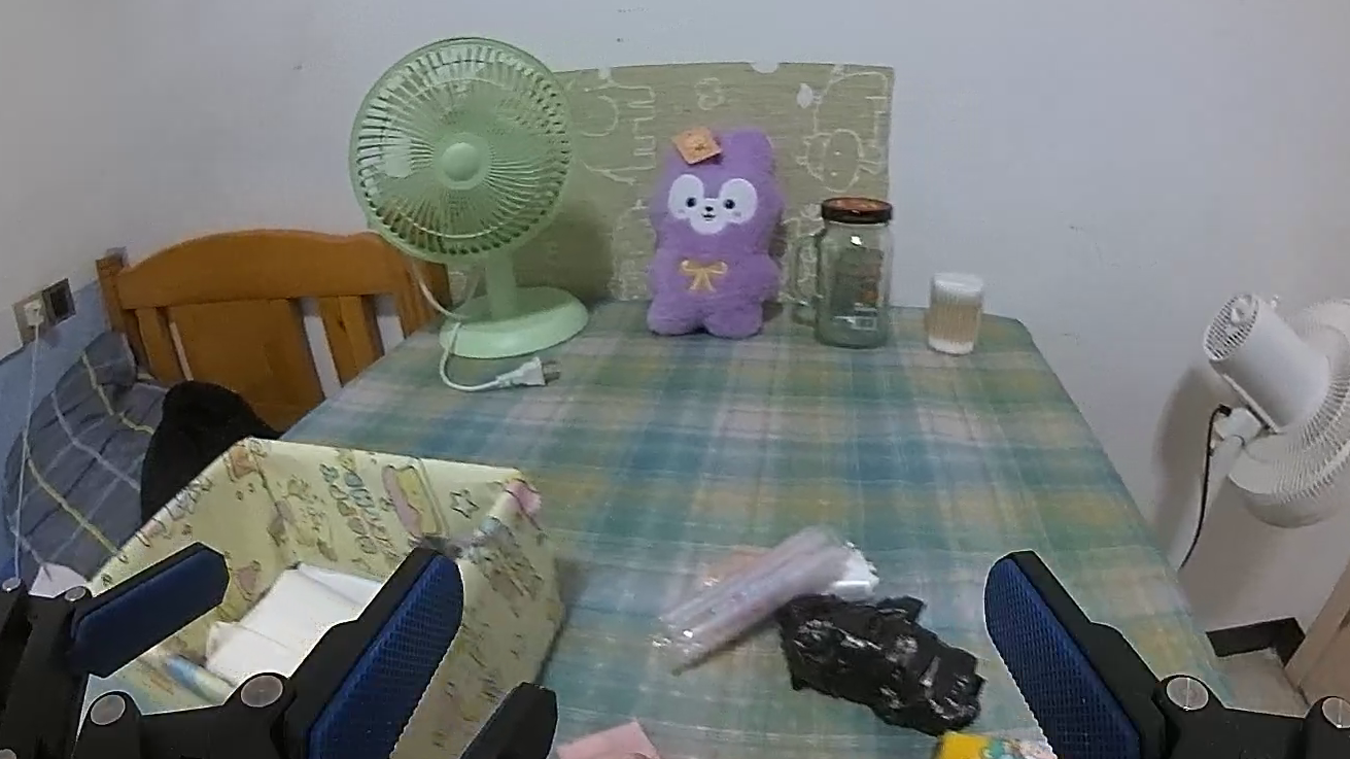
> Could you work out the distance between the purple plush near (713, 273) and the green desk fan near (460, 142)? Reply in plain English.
~27.7 centimetres
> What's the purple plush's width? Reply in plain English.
Roughly 12.1 centimetres.
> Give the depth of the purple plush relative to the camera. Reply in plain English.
Depth: 63.2 centimetres.
